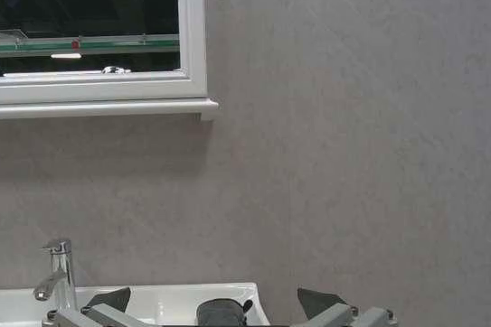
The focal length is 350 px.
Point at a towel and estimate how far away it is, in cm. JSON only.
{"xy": [220, 311], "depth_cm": 66.6}
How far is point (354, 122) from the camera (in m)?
0.781
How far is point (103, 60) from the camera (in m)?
0.687
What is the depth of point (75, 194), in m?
0.782
